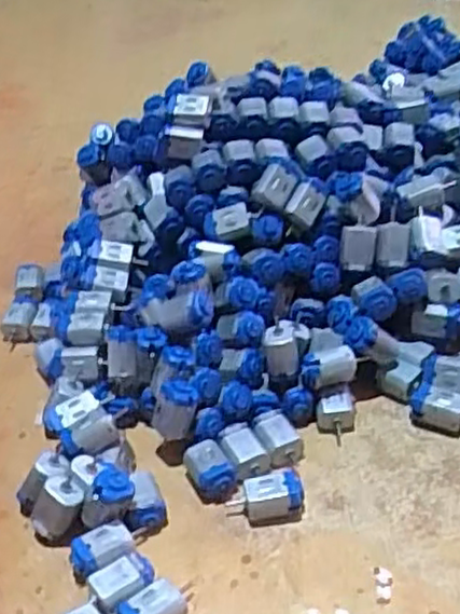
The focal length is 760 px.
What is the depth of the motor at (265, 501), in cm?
35.6
